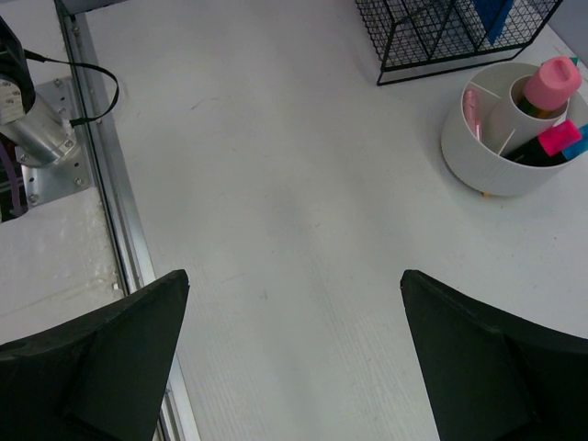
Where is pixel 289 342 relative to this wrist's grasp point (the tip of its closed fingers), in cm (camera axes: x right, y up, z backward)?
(-0.8, -11.1, -25.9)

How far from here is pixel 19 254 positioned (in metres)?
0.442

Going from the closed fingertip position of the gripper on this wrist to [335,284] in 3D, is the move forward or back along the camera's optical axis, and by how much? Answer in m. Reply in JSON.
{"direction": "forward", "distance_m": 0.282}

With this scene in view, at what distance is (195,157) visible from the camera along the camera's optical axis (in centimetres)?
49.5

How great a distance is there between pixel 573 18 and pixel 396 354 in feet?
1.863

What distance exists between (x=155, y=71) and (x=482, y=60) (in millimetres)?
505

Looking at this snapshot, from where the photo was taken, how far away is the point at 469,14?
578 millimetres

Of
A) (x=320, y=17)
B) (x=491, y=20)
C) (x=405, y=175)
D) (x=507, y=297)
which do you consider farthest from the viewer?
(x=320, y=17)

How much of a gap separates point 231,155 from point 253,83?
5.05 inches

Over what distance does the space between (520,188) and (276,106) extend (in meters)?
0.338

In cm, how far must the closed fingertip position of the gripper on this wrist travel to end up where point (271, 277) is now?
29.1

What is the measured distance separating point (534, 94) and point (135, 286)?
48.9 cm

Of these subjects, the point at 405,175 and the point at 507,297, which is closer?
the point at 507,297

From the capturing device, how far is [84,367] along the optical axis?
77 mm

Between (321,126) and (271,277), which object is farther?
(321,126)

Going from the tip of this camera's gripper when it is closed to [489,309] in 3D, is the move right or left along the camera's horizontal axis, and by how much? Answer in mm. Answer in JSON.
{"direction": "right", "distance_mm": 54}

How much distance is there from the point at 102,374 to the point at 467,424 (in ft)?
0.304

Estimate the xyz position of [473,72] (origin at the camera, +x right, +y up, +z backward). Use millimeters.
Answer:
(267, 230, -545)

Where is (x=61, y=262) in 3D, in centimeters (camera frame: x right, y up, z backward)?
(-29.1, -4.8, -43.8)

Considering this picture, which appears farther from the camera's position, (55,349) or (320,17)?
(320,17)

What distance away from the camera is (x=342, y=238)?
45.1 centimetres

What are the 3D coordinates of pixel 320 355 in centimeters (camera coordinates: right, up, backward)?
(2.4, -14.7, -40.2)

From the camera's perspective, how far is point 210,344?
40.8 centimetres

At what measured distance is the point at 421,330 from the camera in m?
0.127

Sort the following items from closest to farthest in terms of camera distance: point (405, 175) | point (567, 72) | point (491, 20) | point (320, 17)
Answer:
point (567, 72) < point (405, 175) < point (491, 20) < point (320, 17)

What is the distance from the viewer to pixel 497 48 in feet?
1.777

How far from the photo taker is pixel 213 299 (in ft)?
1.398
